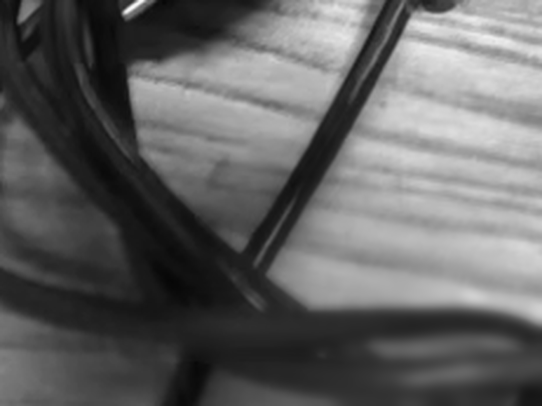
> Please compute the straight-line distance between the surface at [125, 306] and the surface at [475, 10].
roughly 0.083 m
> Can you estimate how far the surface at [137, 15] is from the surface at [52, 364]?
Estimated: 0.058 m.
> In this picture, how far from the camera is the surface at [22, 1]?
0.123 m from the camera.
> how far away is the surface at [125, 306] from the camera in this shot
Roughly 0.107 m from the viewpoint.
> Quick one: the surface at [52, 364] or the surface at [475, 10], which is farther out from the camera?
The more distant is the surface at [475, 10].
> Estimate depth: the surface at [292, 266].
The depth is 0.123 m.
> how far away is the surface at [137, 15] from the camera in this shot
0.125 m or so.
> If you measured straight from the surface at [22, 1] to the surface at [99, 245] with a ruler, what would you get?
0.043 m
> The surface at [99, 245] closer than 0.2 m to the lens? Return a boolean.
True
